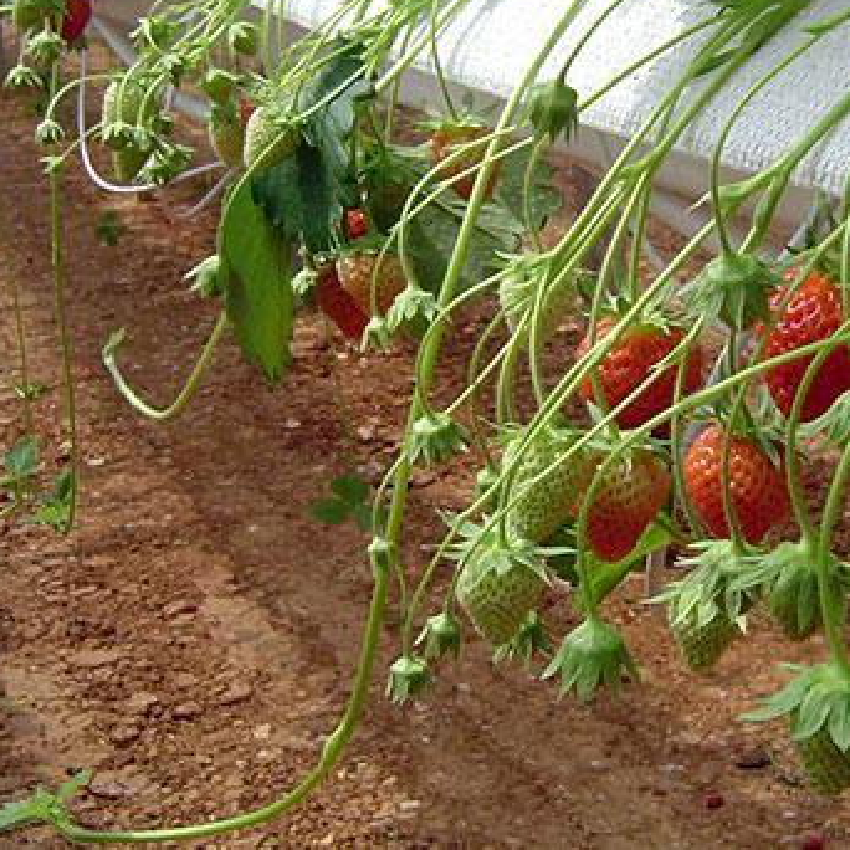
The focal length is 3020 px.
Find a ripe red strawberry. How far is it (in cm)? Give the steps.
Pixel: (816, 329)
Opposite edges: (806, 279), (826, 411)
Span in pixels = √((826 - 806)² + (411 - 279)²) = 134 px
Real span ≈ 3.2 cm
Depth = focal length · real span / span in pixels = 3020 · 3.2 / 134 = 72.1 cm
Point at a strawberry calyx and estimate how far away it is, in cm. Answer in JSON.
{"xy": [838, 712], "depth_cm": 63.4}
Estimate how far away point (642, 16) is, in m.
0.887
